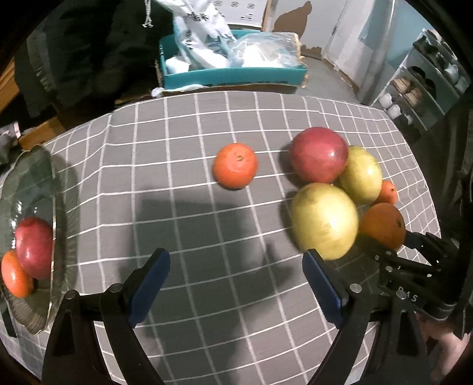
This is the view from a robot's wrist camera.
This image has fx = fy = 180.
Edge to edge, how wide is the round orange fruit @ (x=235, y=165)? 4.1 cm.
